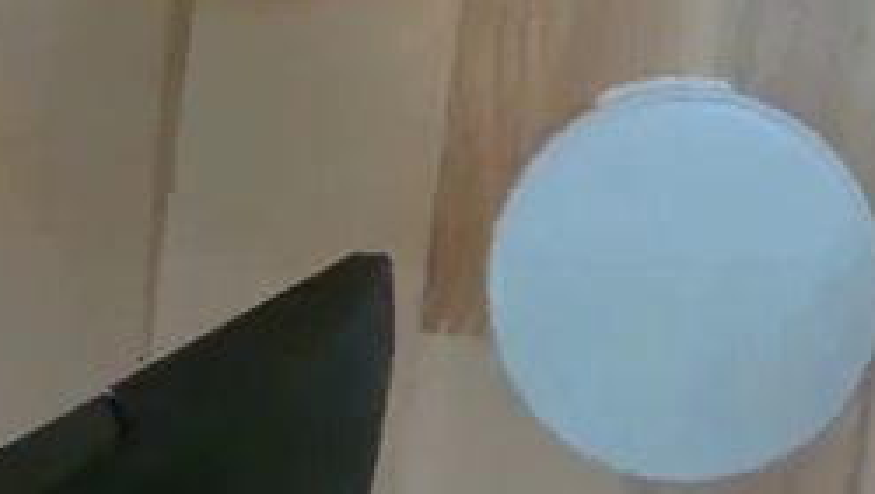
1. Would the sixth bottle make it through a 0.072 metres-wide passage? (Y/N)
Y
